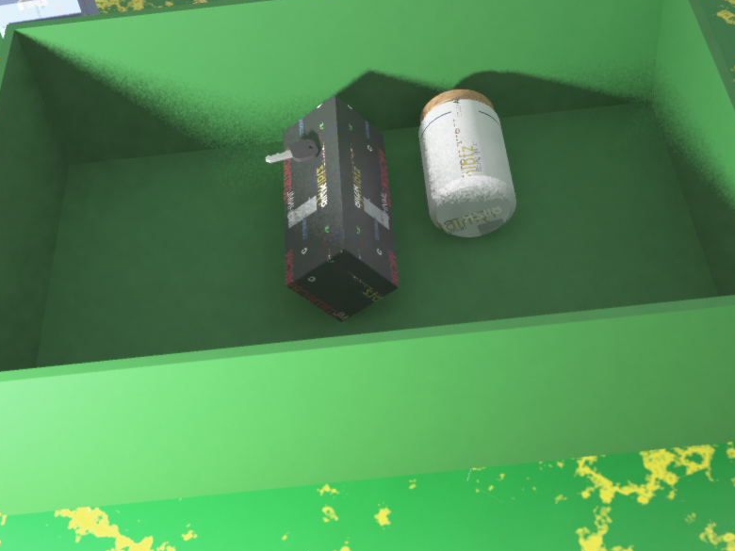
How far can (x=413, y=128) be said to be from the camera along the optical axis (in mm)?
1114

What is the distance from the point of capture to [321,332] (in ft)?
3.14

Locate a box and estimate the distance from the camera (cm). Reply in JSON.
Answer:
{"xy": [338, 213], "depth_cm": 92.0}

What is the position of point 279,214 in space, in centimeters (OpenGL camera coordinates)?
(-8.3, 5.8, -105.3)

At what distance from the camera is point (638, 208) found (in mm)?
1016

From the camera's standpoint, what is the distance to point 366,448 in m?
0.83

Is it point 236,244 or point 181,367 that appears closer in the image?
point 181,367

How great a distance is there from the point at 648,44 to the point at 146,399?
1.935 ft

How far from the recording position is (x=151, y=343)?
0.97 meters

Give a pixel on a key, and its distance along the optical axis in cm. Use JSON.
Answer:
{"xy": [297, 152], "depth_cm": 98.2}

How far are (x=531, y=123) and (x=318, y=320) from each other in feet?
1.02

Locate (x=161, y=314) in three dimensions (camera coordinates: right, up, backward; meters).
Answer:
(-0.181, -0.034, -0.986)

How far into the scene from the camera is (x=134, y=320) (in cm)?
98.4

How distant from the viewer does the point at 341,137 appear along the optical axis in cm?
98.2

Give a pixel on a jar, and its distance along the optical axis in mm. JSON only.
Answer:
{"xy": [465, 164], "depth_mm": 964}

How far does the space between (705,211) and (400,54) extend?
31.3 cm

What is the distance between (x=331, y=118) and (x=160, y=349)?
0.831ft

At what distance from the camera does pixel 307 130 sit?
1.02m

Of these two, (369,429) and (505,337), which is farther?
(369,429)

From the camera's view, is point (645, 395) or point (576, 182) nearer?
point (645, 395)
